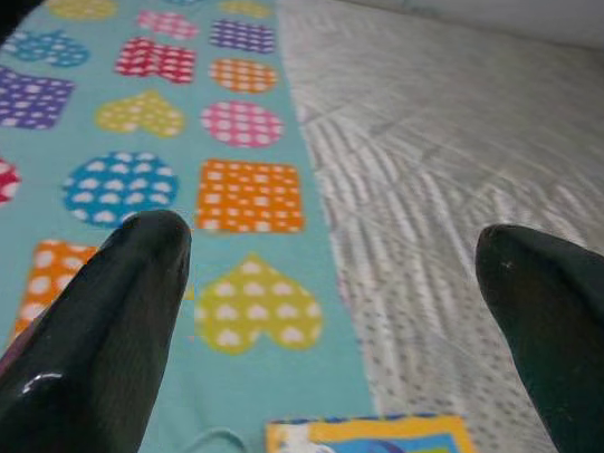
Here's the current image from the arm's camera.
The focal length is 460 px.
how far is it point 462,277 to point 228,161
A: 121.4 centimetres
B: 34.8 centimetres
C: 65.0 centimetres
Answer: B
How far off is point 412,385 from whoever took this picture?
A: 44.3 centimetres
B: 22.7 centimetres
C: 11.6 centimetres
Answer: A
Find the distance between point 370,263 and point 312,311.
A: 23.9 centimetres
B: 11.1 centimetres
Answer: B
